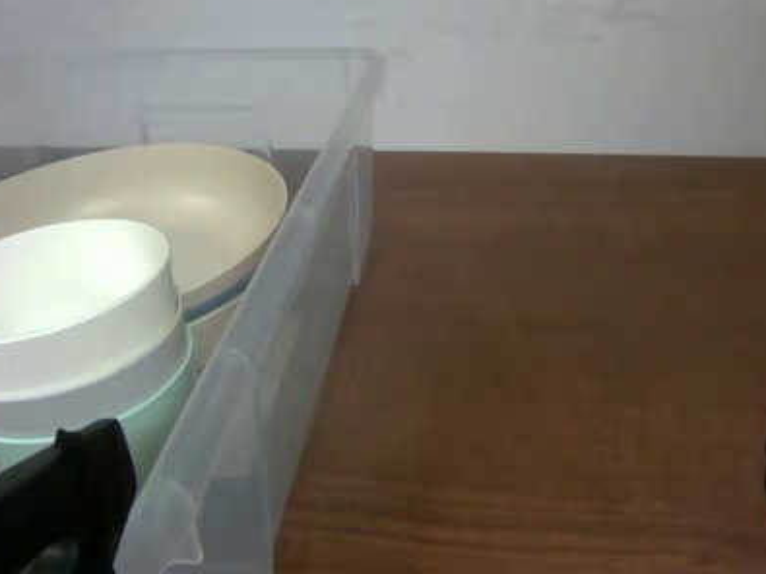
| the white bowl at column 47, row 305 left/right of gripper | Left. |
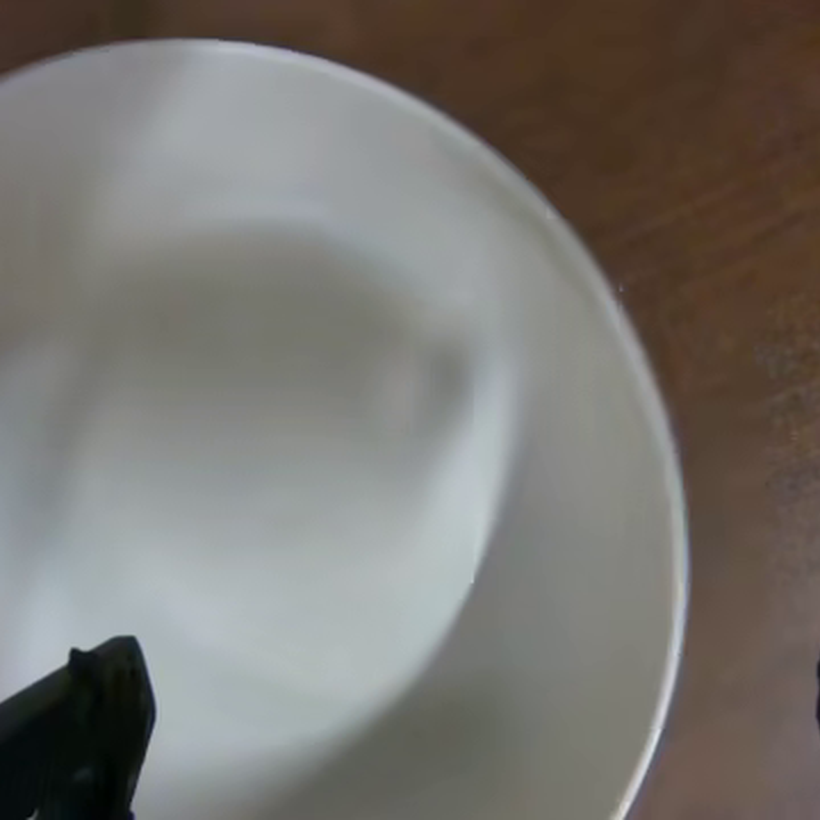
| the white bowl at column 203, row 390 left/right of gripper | Left. |
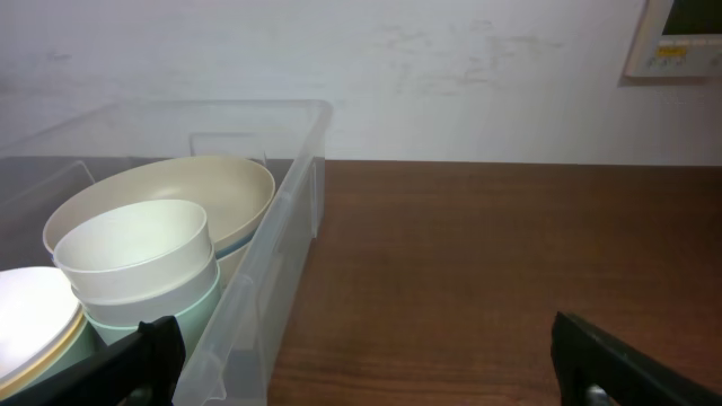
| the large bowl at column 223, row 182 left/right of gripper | Left. |
